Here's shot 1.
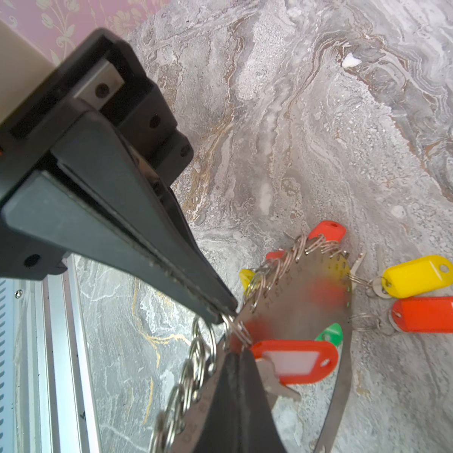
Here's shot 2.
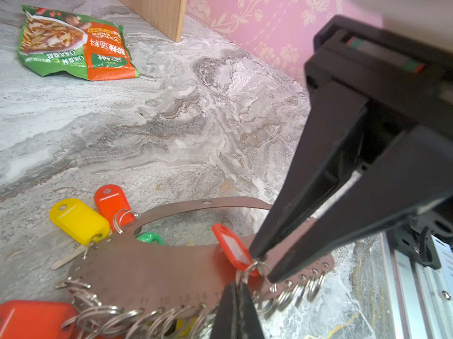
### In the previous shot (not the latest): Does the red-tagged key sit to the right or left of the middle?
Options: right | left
right

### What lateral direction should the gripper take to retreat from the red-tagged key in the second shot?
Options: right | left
right

